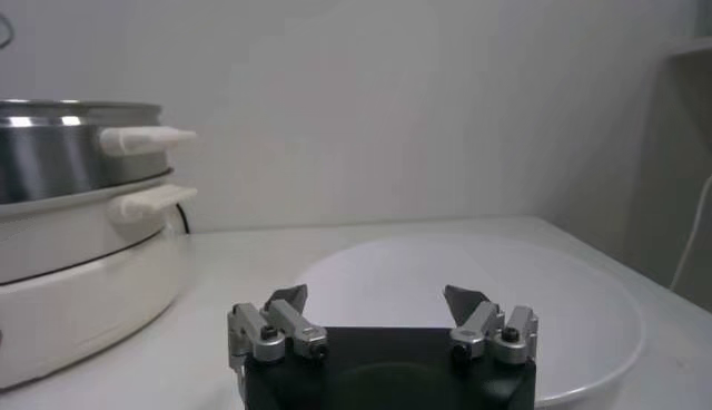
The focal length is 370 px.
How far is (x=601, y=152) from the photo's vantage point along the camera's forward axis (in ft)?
2.197

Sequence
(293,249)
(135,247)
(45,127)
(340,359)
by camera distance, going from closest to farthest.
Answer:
(340,359) → (45,127) → (135,247) → (293,249)

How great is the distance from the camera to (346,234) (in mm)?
639

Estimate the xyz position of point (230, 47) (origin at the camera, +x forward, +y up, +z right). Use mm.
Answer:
(616, 271, -217)

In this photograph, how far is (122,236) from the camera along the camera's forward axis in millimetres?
325

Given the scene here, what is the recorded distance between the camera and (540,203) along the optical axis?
69.5 centimetres

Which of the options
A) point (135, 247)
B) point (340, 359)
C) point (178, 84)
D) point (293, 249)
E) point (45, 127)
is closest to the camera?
point (340, 359)

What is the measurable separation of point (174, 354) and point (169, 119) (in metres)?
0.479

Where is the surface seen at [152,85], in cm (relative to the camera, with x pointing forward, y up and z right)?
(64.8, 21.9, -36.7)

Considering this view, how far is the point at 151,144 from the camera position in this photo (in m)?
0.315

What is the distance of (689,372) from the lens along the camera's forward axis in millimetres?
261

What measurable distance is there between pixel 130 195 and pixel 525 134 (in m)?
0.612

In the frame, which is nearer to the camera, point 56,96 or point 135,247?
point 135,247

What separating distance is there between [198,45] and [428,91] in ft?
1.306

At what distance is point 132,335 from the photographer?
347mm

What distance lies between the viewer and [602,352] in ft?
0.846

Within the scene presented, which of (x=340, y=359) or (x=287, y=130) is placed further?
(x=287, y=130)

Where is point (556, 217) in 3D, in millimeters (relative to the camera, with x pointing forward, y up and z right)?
(704, -16, 377)

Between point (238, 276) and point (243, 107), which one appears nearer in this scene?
point (238, 276)

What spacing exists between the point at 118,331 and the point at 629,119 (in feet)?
2.675

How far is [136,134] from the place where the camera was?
0.308m

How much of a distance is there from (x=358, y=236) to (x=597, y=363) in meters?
0.416

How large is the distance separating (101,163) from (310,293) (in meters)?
0.211
